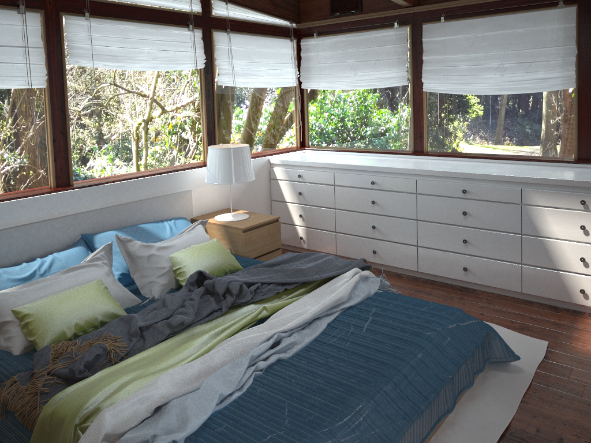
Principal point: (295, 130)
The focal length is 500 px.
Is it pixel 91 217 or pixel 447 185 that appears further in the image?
pixel 447 185

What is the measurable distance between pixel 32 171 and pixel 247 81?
2.10 m

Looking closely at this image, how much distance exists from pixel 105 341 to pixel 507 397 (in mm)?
1914

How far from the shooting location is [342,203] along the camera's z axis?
4.41m

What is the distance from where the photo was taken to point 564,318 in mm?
3242

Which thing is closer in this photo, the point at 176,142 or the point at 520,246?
the point at 520,246

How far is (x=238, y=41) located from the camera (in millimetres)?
4721

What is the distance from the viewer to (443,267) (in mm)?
3869

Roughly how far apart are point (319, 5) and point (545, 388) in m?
3.99

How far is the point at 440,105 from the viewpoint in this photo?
4.54 m

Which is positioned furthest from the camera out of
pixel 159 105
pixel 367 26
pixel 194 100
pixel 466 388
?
pixel 367 26

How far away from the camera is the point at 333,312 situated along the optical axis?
2.69 metres

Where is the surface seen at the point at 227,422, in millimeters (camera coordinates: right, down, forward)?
(-250, 1069, 1840)

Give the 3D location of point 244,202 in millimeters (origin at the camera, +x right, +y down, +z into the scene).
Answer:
(-467, 672, 4659)

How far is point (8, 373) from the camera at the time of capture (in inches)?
89.0

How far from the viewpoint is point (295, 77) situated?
5366 millimetres

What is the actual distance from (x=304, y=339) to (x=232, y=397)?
1.68ft

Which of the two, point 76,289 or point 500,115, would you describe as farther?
point 500,115

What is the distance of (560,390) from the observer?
2467 millimetres

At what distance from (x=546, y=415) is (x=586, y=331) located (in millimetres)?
988

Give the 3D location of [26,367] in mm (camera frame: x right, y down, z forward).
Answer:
(-1213, 1073, 2273)

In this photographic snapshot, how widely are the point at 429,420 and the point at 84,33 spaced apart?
312 cm

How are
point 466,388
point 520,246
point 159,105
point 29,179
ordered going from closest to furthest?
1. point 466,388
2. point 29,179
3. point 520,246
4. point 159,105
